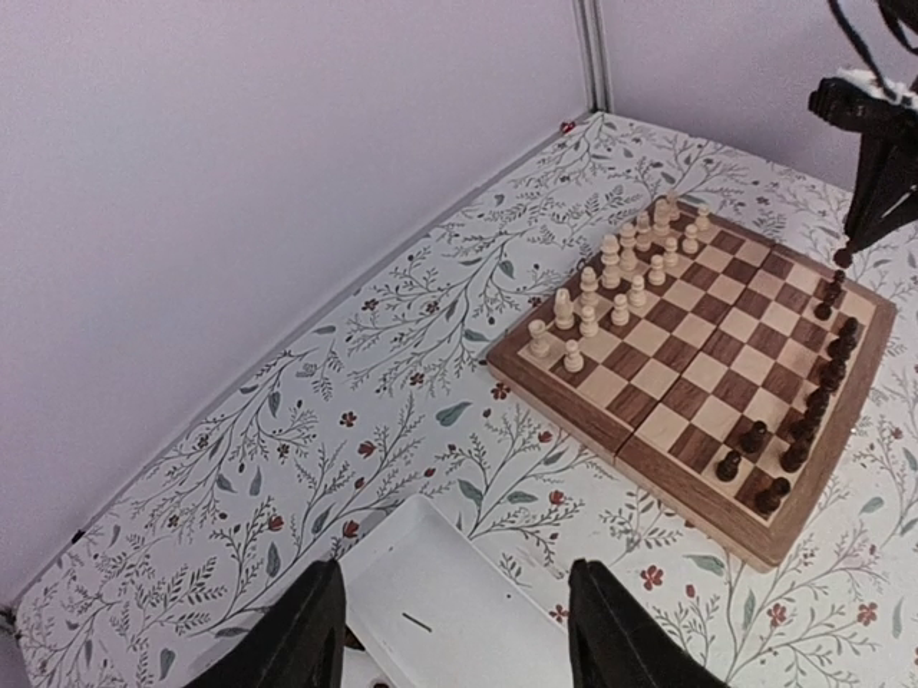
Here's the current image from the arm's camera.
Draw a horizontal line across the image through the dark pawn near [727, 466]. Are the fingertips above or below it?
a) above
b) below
b
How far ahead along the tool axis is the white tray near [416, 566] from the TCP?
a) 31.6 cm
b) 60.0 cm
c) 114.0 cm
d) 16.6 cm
d
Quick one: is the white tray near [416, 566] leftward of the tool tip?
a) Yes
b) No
a
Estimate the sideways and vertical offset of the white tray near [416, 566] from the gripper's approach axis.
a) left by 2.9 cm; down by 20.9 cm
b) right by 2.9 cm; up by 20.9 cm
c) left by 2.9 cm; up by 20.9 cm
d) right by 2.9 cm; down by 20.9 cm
a
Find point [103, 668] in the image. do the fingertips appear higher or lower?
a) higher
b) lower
a
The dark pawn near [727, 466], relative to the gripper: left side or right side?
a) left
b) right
b
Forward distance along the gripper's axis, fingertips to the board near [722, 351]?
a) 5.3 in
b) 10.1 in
b
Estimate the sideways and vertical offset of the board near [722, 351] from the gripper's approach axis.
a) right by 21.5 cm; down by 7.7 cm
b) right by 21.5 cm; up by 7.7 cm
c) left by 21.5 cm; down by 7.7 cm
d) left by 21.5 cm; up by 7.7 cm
a
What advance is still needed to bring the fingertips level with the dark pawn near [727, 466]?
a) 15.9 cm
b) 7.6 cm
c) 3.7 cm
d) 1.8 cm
a
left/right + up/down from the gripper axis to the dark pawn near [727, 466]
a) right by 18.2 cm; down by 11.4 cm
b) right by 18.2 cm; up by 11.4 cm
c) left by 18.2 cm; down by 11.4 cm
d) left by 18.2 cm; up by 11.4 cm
a
